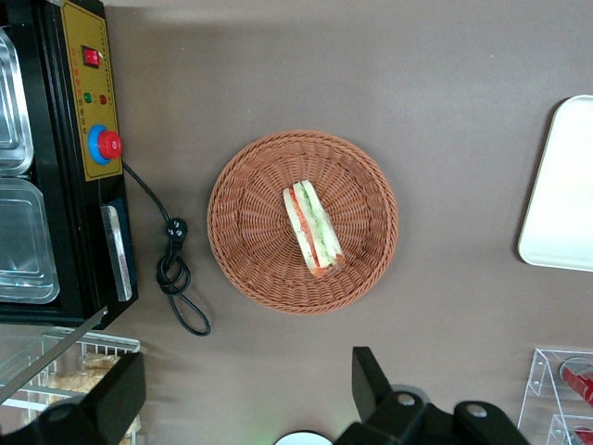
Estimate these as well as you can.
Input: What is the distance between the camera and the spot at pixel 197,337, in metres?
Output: Approx. 0.682m
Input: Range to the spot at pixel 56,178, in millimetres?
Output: Approx. 483mm
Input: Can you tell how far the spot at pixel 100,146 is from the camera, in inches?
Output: Approx. 20.4in
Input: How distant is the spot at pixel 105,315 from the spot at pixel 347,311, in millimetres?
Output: Approx. 401mm
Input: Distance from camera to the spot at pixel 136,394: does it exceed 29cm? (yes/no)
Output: No
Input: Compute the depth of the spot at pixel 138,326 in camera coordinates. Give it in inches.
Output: Approx. 27.0in
